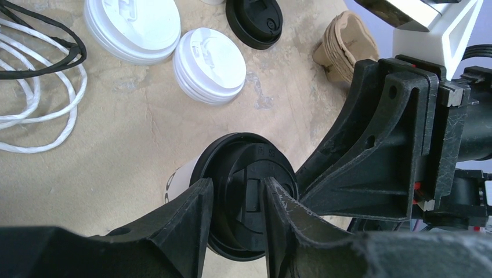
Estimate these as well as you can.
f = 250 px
left/right distance from the fingertips to the black lid at (255, 19)
Give it in centimeters.

Right: 1.6 centimeters

What distance along the pointing axis separates the jaws from the black lid at (255, 19) in centimeters?

26.0 centimeters

